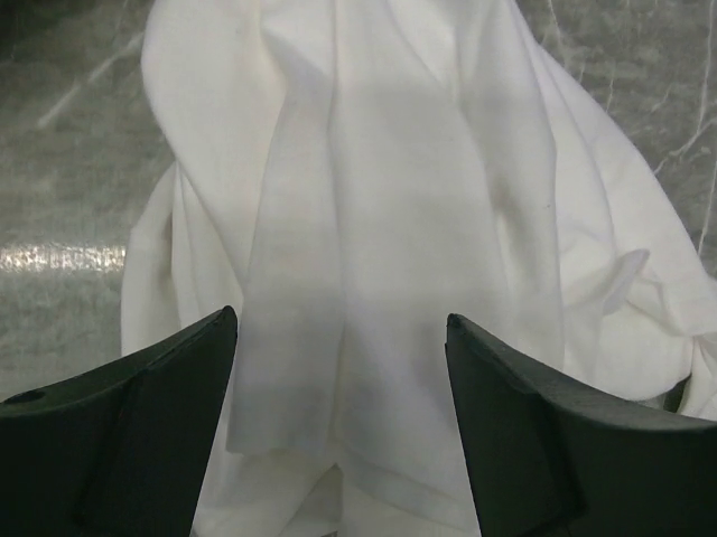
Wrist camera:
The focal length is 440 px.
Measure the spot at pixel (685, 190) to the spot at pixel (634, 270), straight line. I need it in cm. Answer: 11.8 cm.
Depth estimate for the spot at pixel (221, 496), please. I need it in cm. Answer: 17.4 cm.
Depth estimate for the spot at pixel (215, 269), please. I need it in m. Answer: 0.171 m.
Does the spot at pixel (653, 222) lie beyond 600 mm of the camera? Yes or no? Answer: No.
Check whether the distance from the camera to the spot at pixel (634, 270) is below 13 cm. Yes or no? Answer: No.
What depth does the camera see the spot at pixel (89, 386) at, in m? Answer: 0.083 m.
